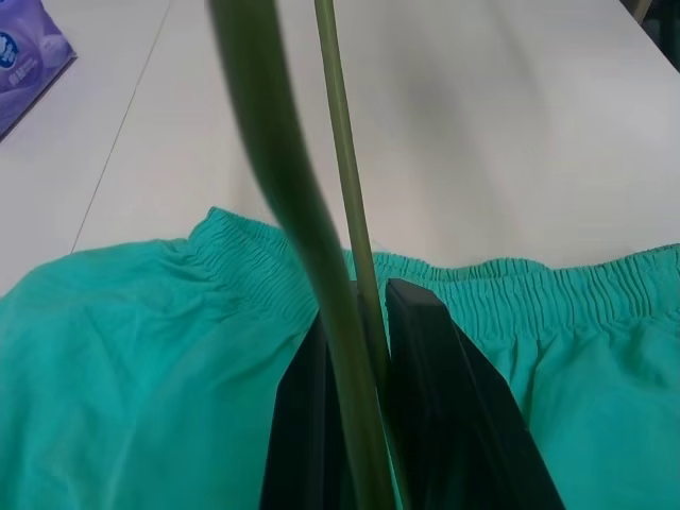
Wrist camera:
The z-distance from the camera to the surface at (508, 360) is 14.9 cm.
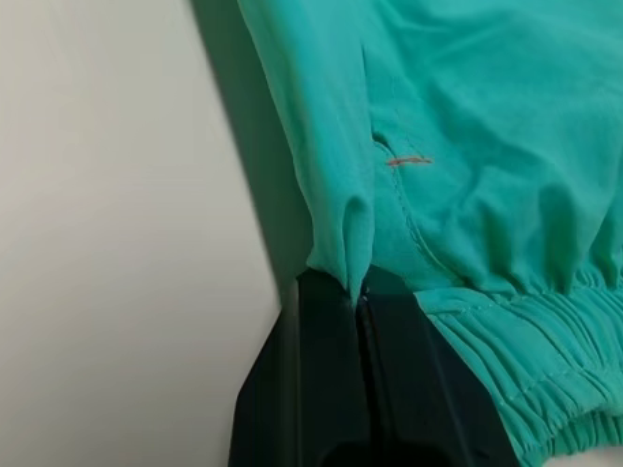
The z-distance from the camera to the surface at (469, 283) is 10.5 cm.
